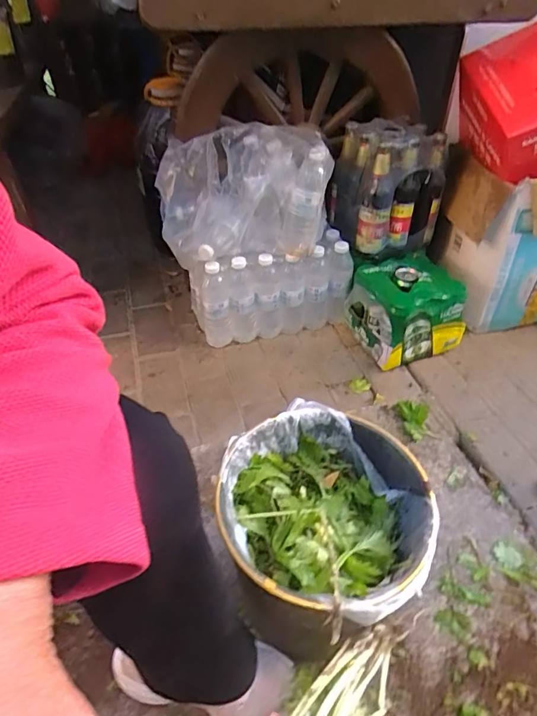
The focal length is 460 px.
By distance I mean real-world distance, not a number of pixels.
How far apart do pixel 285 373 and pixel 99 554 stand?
852mm

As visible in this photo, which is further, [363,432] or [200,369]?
[200,369]

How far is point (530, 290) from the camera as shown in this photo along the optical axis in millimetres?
1092

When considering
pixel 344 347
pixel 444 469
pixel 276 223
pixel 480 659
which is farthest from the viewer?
pixel 344 347

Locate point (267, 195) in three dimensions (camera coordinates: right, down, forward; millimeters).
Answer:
(-2, -355, 1007)

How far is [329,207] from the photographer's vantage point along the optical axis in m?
1.12

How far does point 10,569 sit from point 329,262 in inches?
39.64

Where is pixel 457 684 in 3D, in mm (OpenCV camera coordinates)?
(249, 431, 606)

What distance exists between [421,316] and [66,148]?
1349 mm

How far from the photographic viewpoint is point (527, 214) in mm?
940

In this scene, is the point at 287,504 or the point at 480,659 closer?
the point at 287,504

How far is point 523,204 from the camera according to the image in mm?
917

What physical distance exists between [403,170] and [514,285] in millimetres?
386

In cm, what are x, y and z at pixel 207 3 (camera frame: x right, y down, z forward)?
(-8.4, -48.5, 62.9)

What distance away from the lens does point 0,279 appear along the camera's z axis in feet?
0.83

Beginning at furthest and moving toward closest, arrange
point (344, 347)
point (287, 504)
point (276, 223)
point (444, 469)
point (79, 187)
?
point (79, 187) → point (344, 347) → point (276, 223) → point (444, 469) → point (287, 504)

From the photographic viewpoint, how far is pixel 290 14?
0.75 metres

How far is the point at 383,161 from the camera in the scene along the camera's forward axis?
918 mm

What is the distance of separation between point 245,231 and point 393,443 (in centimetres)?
62.2

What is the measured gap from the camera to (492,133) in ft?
3.27

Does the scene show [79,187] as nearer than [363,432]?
No

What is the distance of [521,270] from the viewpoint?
41.26 inches

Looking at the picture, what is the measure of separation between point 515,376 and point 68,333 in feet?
3.33
